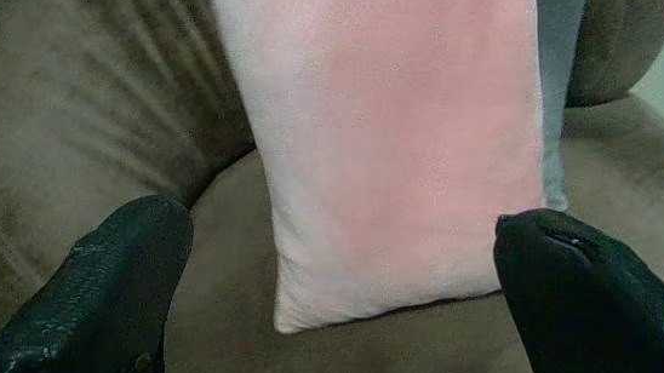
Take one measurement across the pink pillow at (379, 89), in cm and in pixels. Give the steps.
True size ≈ 24.1 cm
Endpoints: (248, 116), (537, 58)
Apparent size = √((537 − 248)² + (116 − 58)²) = 295 px
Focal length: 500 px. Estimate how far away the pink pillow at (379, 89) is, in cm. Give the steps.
Depth = focal length × true size / apparent size = 500 × 24.1 / 295 = 40.8 cm
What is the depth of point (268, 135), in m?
0.434
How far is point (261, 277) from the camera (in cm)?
58.6
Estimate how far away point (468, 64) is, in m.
0.387
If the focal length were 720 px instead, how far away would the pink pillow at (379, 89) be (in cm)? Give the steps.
Depth = focal length × true size / apparent size = 720 × 24.1 / 295 = 58.8 cm
